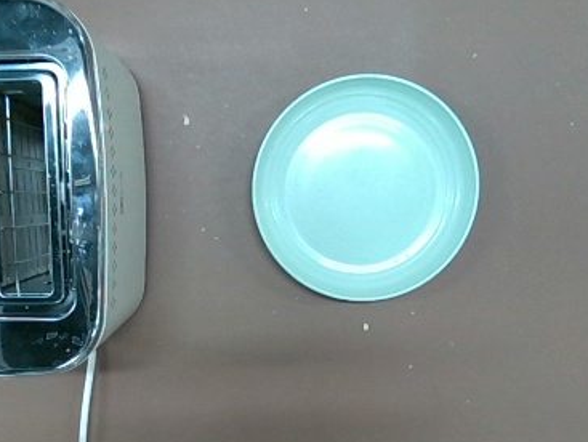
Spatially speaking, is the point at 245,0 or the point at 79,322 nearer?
the point at 79,322

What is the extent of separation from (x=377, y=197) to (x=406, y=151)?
0.048 metres

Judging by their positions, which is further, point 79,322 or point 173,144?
point 173,144

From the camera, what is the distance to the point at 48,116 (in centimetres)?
38.4

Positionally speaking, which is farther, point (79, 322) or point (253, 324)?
point (253, 324)

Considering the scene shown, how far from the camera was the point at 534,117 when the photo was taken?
1.950 ft

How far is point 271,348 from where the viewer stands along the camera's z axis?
0.585 m

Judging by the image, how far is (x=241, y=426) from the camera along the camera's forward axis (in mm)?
585

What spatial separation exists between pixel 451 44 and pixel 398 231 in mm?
172

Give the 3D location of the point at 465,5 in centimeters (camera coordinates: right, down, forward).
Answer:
(14.9, -18.8, 58.6)

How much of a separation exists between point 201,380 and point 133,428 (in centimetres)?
8.3

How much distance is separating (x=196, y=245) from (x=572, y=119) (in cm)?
35.9

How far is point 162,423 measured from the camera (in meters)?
0.579

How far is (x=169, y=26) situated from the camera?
56.7cm

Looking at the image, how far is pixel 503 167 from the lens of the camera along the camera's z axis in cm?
59.4

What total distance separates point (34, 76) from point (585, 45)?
474 mm

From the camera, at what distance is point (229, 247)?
0.578 meters

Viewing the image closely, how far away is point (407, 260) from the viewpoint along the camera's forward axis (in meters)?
0.579

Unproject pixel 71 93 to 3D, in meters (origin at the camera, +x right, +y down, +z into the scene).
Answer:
(-0.141, -0.080, 0.387)

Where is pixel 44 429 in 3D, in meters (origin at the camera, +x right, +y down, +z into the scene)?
(-0.245, 0.205, 0.571)

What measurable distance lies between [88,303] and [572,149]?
0.451 meters
